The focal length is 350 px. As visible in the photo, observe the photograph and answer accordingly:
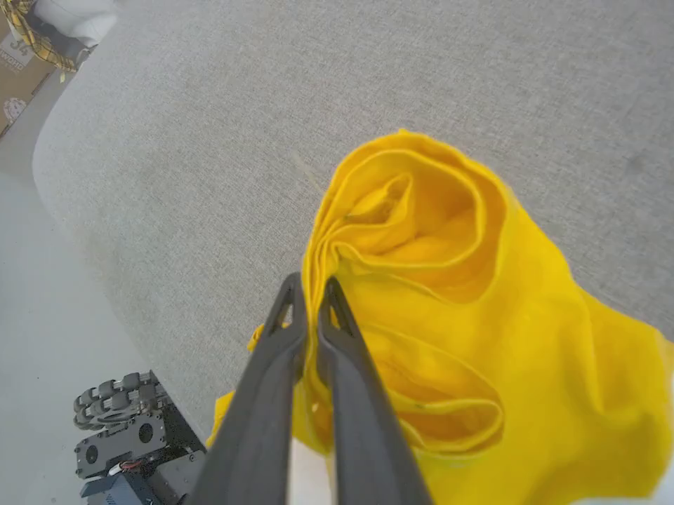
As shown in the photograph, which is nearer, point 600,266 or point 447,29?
point 600,266

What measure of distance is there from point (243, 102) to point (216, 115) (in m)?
0.02

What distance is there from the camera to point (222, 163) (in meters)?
0.24

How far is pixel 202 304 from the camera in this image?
219mm

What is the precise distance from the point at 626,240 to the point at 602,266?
0.048 ft

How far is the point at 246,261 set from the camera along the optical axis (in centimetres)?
21.2

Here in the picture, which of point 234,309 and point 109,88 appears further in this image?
point 109,88

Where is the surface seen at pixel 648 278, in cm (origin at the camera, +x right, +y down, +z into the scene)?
(12.3, 1.0, 14.7)

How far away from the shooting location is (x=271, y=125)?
9.10 inches

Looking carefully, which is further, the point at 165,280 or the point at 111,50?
the point at 111,50

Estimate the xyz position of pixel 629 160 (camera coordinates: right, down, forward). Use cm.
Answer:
(12.7, -4.0, 16.1)

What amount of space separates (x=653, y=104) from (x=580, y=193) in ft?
0.18

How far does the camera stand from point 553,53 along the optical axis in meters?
0.19

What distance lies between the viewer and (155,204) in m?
0.26

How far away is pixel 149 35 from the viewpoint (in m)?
0.32

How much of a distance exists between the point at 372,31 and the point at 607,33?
0.413 feet

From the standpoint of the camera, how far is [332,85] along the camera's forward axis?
22.3cm
